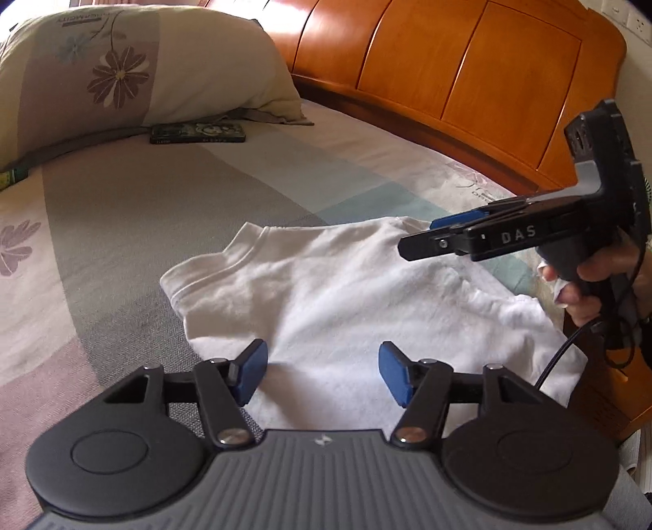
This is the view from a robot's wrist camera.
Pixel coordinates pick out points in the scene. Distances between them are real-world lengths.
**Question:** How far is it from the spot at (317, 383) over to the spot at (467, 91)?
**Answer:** 0.713 m.

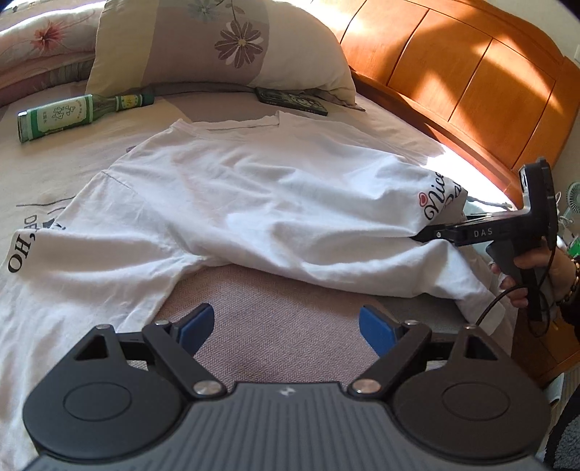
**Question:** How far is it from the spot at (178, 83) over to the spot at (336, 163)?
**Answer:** 0.341 m.

